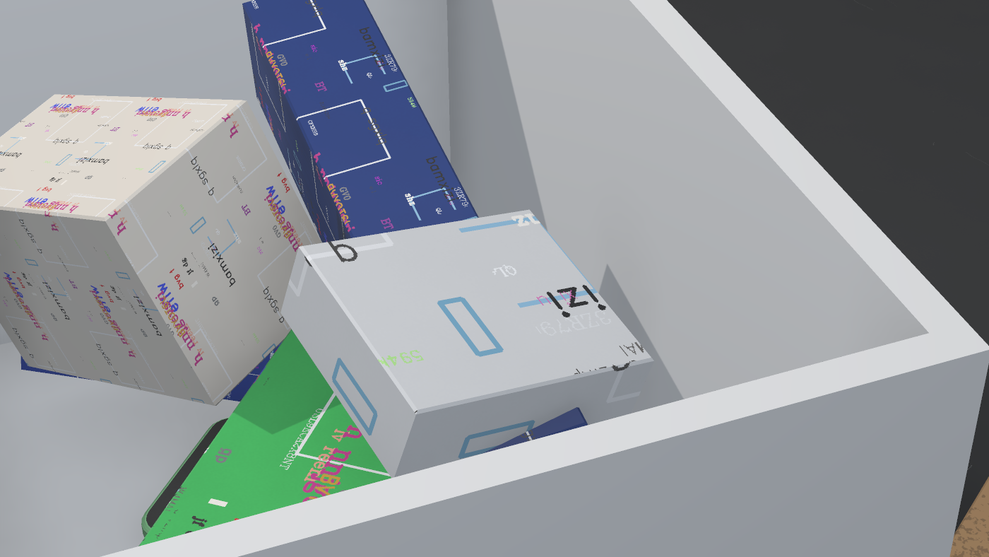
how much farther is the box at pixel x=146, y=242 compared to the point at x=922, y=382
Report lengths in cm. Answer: approx. 11 centimeters
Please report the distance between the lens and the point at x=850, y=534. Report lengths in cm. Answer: approx. 50 centimeters
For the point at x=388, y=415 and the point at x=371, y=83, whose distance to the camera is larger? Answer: the point at x=371, y=83
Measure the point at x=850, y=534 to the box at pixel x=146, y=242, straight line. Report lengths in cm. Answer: approx. 23 centimeters
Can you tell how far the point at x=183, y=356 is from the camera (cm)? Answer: approx. 59 centimeters
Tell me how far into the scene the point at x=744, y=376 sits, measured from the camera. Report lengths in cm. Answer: approx. 59 centimeters
